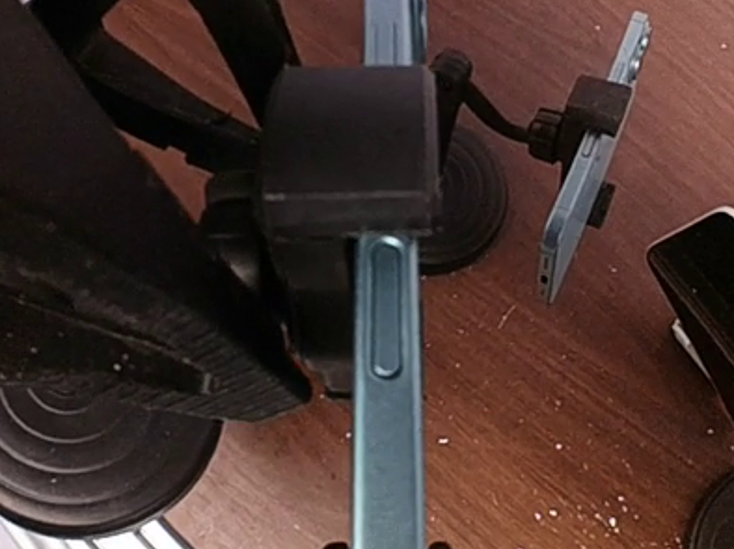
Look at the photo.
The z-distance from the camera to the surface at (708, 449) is 14.5 in.
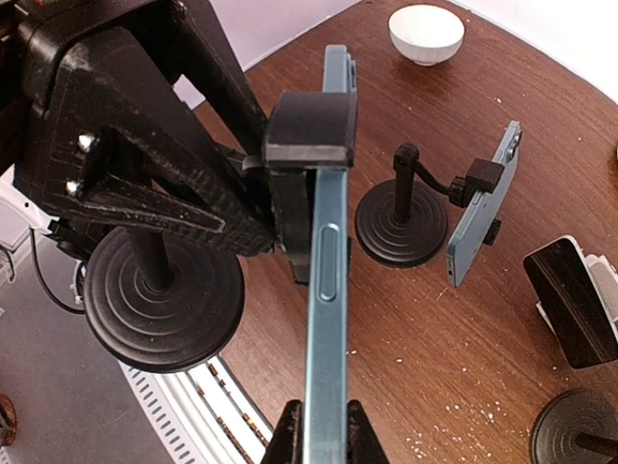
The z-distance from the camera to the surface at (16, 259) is 21.3 in.
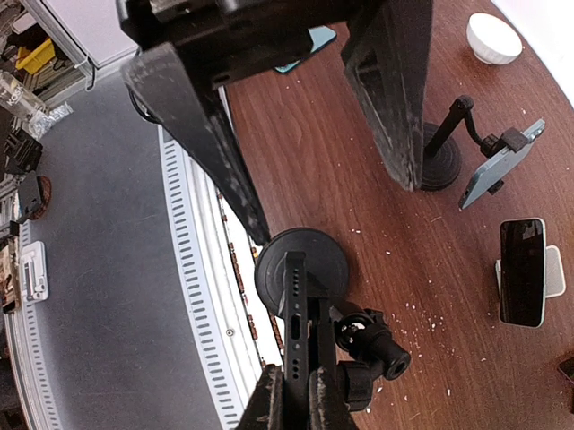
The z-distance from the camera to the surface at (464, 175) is 16.4 in.
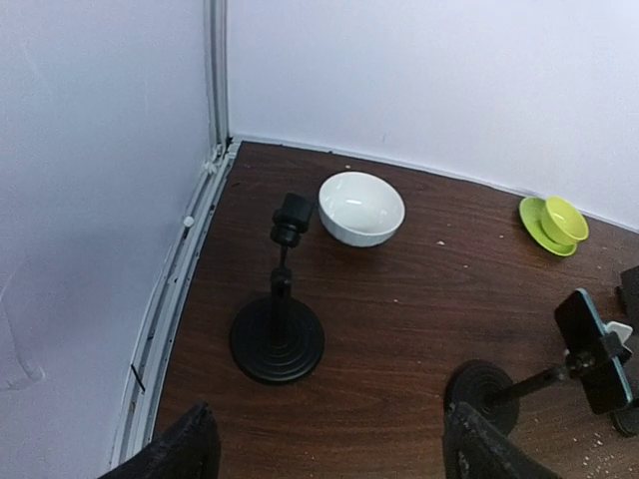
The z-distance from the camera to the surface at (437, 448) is 13.3 in.
